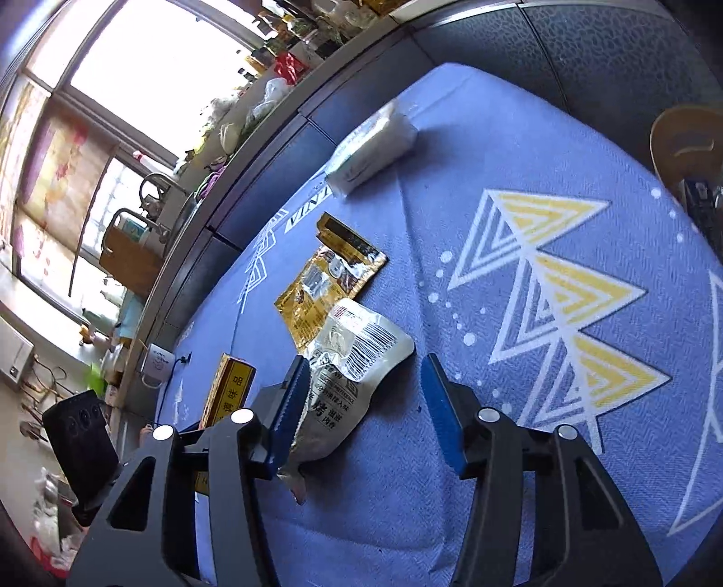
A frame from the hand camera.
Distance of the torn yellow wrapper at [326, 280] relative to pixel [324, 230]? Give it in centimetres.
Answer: 4.0 centimetres
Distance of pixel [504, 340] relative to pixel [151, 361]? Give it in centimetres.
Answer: 77.1 centimetres
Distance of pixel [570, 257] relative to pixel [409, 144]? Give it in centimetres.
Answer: 17.6 centimetres
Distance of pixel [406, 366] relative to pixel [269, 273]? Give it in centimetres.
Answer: 24.5 centimetres
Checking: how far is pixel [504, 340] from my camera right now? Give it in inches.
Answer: Roughly 4.3 inches from the viewpoint.
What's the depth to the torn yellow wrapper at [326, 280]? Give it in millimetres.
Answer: I'd estimate 216 millimetres.
